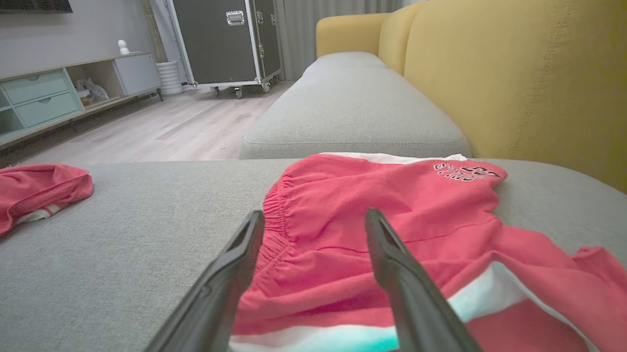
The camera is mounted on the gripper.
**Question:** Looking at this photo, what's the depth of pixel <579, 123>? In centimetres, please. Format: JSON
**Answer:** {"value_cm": 44}

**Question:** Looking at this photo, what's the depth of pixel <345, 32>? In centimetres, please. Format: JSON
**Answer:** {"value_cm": 245}

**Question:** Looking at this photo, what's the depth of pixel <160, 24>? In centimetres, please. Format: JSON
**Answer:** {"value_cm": 311}

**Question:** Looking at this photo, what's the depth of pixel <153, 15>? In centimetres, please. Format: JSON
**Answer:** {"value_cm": 279}

